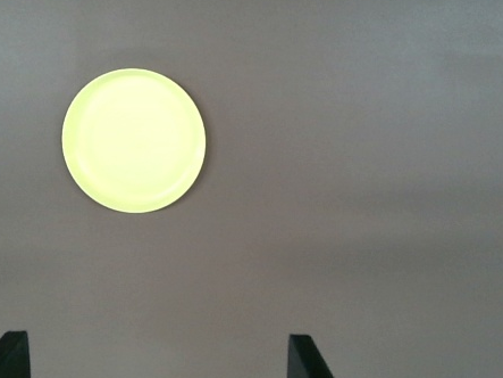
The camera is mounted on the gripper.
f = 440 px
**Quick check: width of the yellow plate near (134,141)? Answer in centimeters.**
18.7 centimeters

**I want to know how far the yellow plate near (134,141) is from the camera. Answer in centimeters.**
57.9 centimeters

